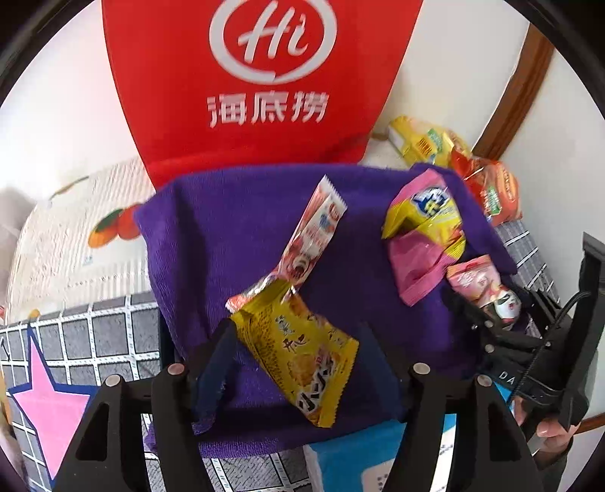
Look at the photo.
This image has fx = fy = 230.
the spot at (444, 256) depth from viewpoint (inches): 7.5
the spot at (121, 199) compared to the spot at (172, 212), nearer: spot at (172, 212)
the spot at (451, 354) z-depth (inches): 6.3
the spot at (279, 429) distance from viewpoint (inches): 4.3
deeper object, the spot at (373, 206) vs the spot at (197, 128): spot at (373, 206)
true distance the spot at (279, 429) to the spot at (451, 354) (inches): 6.1
